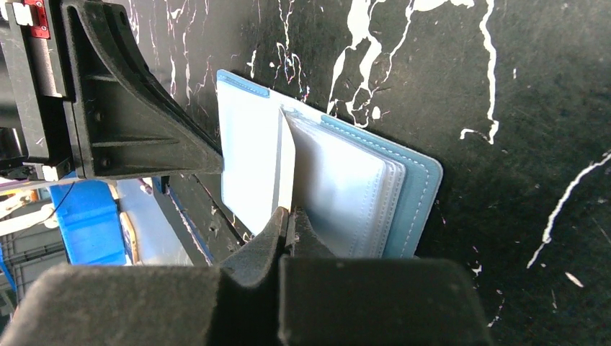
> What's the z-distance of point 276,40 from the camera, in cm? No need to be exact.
16
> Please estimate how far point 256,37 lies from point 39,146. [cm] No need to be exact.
13
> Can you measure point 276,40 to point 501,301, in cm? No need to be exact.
15
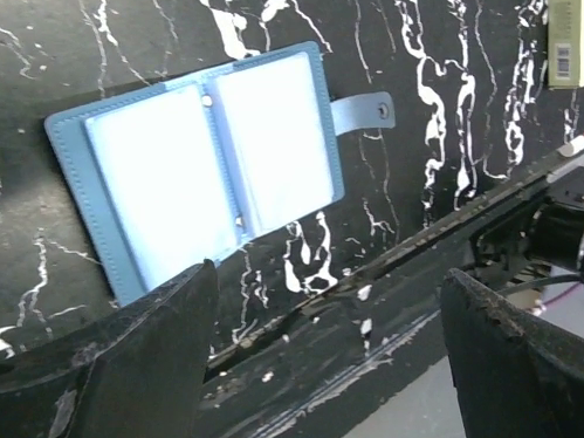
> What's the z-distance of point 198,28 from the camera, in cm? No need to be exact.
26
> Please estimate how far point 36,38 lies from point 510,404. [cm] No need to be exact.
23
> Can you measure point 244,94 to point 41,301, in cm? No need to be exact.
15
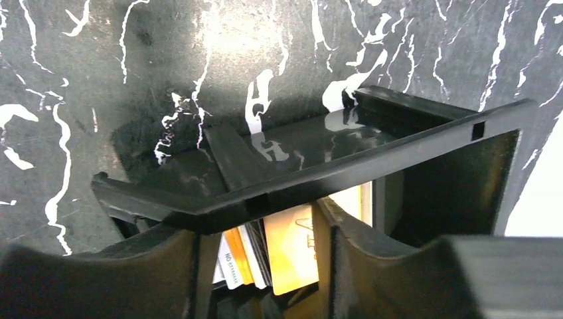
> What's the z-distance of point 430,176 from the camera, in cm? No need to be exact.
17
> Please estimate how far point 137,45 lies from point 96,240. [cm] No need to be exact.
10
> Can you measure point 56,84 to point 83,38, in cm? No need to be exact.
2
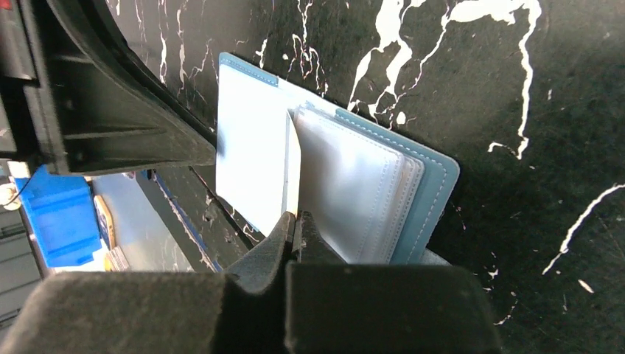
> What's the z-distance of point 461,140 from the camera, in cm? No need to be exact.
11
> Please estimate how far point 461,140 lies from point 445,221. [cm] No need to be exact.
3
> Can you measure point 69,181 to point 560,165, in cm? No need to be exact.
86
